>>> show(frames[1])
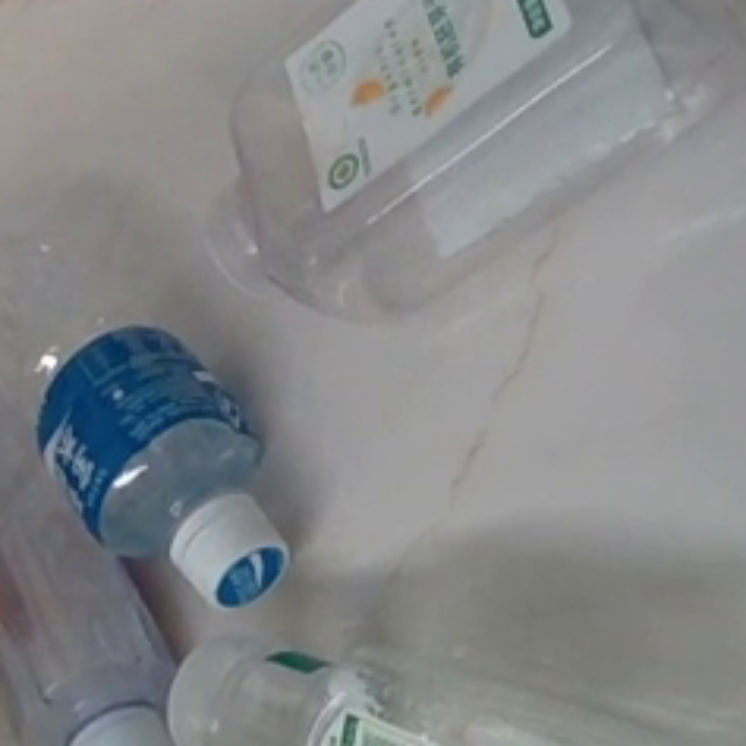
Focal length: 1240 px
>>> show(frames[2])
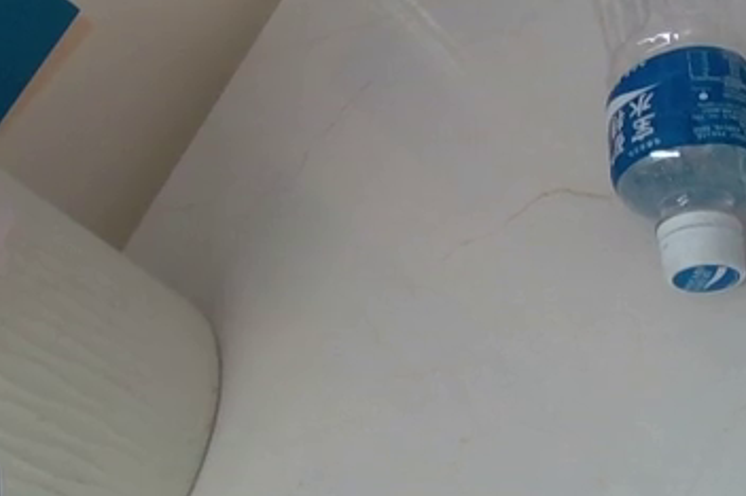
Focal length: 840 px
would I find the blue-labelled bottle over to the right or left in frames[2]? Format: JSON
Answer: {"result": "right"}
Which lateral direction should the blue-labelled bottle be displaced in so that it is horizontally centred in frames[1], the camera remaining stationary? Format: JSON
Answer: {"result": "right"}
